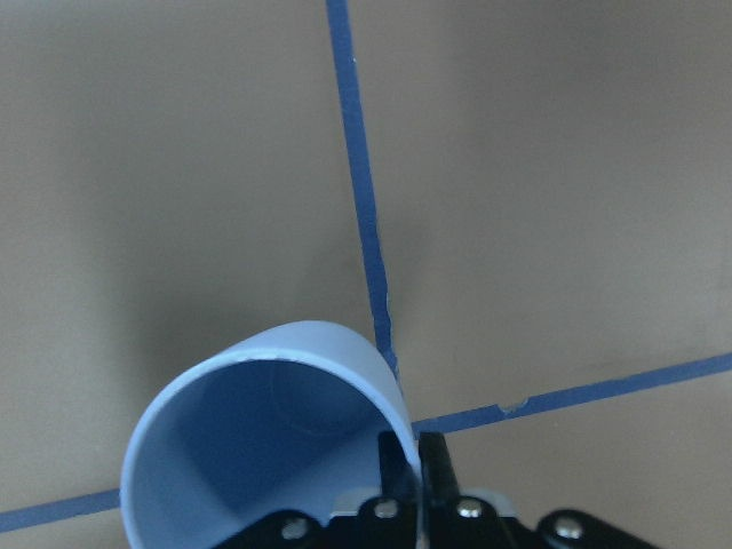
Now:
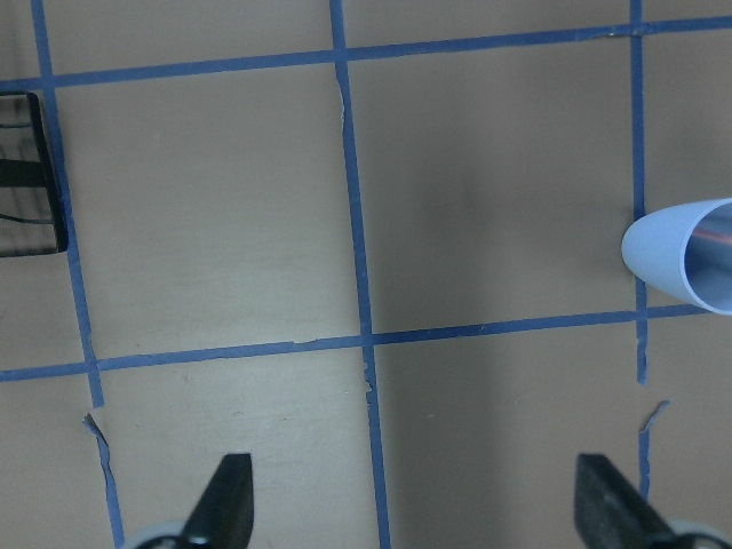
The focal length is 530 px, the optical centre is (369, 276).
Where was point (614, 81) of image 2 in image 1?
[301, 43]
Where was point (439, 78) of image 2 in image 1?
out of view
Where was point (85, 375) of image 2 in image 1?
out of view
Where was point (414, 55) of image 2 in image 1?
out of view
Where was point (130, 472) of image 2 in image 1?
out of view
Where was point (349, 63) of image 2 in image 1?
out of view
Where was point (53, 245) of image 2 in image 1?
out of view
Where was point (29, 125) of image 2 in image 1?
out of view
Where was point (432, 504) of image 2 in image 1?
out of view
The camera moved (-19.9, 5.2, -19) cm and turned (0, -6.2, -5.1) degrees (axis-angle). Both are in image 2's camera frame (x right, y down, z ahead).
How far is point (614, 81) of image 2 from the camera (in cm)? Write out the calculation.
In image 1: (301, 43)
Lens distortion: small
With the camera's turn undone = (301, 43) rotated by (0, 6.2, 5.1) degrees = (379, 42)
Shift in x = 379 - 614 = -235 px
Pixels from centre = 379 - 369 = 10 px
Depth = (focal length · move right - pixels from centre · move ahead) / shift = (530 · (-19.9) - 10 · (-19)) / (-235) = (-10547 - (-190)) / (-235) = -10357 / (-235) = 44.1 cm
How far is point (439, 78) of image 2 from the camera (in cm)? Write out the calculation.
In image 1: out of view, so can't triangulate
Depth by eye ≈ 43.6 cm
